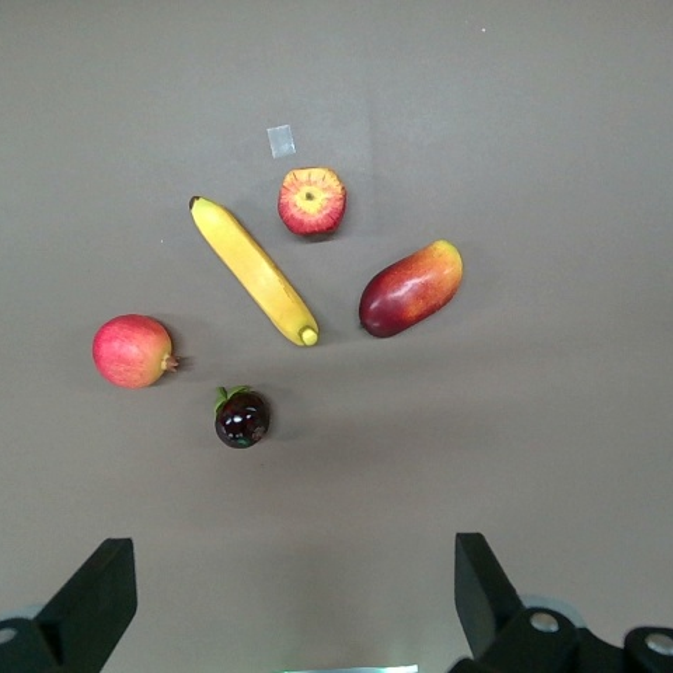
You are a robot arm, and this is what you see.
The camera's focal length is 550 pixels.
Camera distance of the banana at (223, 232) (cm)? Round it. Write numbers in words.
=> fifty-four centimetres
From the wrist camera view, how far is the red round fruit at (133, 347) from the fingertips (cm)? Round it. Write numbers in words.
=> forty-three centimetres
What side-to-side motion aligns the claw with the dark fruit at (241, 410) (cm)? Round it. Write numbers in words.
=> left eight centimetres
Which way must you shift to be aligned with the banana: left or right?
=> left
How far is the apple at (314, 192) from my fingertips (cm)? Round it. Write numbers in words.
=> forty centimetres
distance from camera to the dark fruit at (241, 410) (cm)? Round it. Write numbers in words.
=> fifty-seven centimetres
